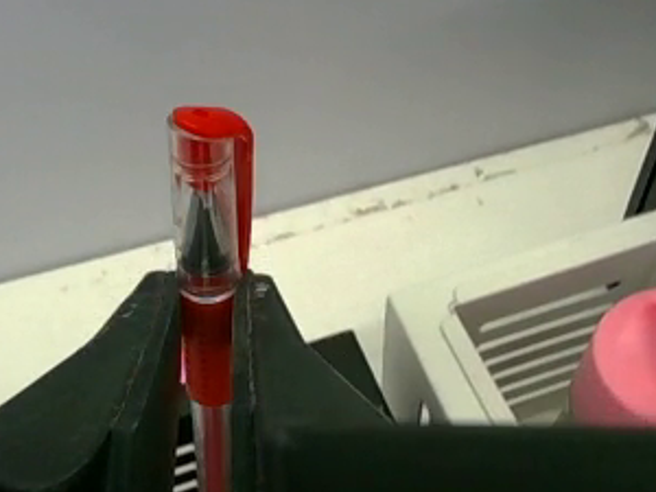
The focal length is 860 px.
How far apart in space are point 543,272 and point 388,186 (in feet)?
0.638

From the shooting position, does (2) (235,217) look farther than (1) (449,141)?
No

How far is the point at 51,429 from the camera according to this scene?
0.080 m

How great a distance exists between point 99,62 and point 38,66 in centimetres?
2.5

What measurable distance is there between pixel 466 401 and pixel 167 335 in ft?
0.464

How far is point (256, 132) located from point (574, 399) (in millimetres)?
212

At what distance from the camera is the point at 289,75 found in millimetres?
385

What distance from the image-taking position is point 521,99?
44.3cm

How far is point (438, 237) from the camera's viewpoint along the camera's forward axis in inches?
17.20

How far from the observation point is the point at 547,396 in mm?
302

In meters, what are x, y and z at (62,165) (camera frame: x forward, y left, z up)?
(0.383, 0.123, 0.037)

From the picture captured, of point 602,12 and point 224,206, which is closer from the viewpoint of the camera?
point 224,206

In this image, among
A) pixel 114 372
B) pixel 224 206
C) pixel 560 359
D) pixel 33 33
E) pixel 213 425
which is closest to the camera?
pixel 114 372

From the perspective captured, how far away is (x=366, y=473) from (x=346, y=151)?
15.87 inches

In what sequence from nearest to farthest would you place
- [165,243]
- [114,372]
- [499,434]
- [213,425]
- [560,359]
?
1. [499,434]
2. [114,372]
3. [213,425]
4. [560,359]
5. [165,243]

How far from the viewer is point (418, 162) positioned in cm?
45.6

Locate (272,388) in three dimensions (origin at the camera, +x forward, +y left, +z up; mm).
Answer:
(94, 6, -15)

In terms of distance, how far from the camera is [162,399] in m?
0.109

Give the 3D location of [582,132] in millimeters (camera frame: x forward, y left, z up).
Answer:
(476, -137, 62)

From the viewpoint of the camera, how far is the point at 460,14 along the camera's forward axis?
0.389 metres

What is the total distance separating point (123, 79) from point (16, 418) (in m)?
0.295

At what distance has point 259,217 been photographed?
447 millimetres
